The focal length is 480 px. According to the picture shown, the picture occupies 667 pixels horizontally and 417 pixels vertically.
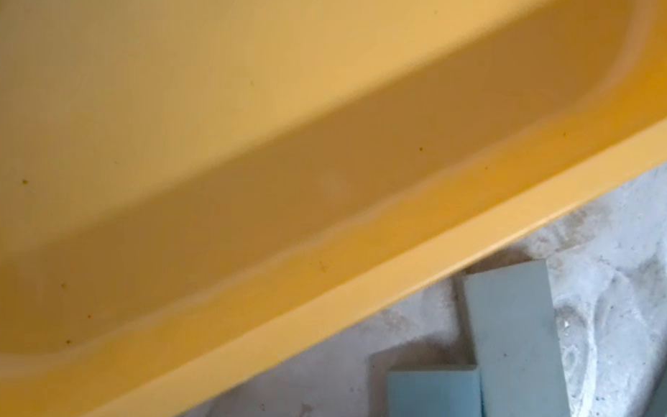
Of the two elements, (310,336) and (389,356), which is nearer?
(310,336)

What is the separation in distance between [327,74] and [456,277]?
0.061 metres

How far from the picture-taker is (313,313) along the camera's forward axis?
0.226 ft

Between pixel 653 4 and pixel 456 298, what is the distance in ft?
0.299

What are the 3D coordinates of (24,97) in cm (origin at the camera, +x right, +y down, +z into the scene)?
(-7.2, -2.3, 13.6)

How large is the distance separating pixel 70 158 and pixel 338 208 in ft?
0.215

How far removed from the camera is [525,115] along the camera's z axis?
0.436 feet

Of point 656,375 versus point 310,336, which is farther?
point 656,375

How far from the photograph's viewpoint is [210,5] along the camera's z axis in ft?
0.453

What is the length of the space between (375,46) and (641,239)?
9.2cm

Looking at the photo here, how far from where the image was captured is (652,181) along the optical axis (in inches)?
5.31

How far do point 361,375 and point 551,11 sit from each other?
4.22 inches

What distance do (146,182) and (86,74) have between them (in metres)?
0.027

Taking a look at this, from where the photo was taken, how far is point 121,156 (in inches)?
5.30

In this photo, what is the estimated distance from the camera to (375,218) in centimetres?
13.0

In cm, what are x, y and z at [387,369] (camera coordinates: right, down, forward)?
(1.5, 4.3, 13.1)

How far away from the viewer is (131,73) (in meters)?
0.137

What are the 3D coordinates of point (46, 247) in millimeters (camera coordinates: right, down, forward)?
(-70, 11, 133)

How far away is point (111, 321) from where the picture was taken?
13.0 centimetres

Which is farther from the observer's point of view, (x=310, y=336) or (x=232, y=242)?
(x=232, y=242)

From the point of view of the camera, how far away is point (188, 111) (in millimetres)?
136
